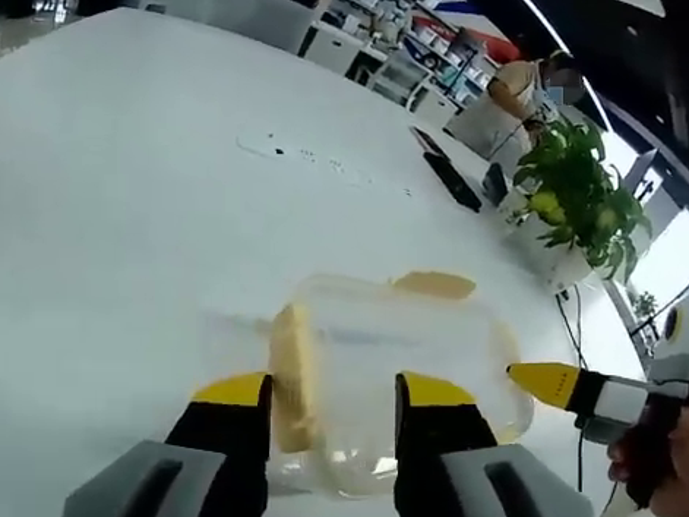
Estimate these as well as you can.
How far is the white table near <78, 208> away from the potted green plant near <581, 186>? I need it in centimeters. 71.9
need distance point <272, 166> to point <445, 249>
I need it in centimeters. 25.1
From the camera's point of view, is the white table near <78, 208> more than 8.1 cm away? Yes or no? Yes.
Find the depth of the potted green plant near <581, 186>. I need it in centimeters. 45.2
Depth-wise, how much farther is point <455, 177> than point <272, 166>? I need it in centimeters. 31.2
